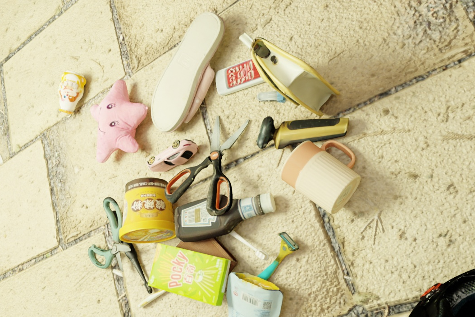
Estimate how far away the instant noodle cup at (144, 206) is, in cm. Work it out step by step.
Edge pixels: (147, 177), (147, 242)
Actual size across the line of sight ≈ 13.6 cm
Apparent size = 242 − 177 = 65 px
Focal length ≈ 410 px
Distance = focal length × actual size ÷ apparent size = 410 × 13.6 ÷ 65 = 85.8 cm
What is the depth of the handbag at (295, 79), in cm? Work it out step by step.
Edge pixels: (239, 36), (325, 102)
Actual size across the line of sight ≈ 18.9 cm
Apparent size = √((325 − 239)² + (102 − 36)²) = 108 px
Distance = focal length × actual size ÷ apparent size = 410 × 18.9 ÷ 108 = 71.7 cm
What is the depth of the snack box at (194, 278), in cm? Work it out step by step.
Edge pixels: (151, 266), (226, 283)
Actual size across the line of sight ≈ 14.6 cm
Apparent size = √((226 − 151)² + (283 − 266)²) = 77 px
Distance = focal length × actual size ÷ apparent size = 410 × 14.6 ÷ 77 = 77.7 cm
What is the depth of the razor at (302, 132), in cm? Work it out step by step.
Edge pixels: (259, 132), (345, 133)
Actual size across the line of sight ≈ 15.5 cm
Apparent size = √((345 − 259)² + (133 − 132)²) = 86 px
Distance = focal length × actual size ÷ apparent size = 410 × 15.5 ÷ 86 = 73.9 cm
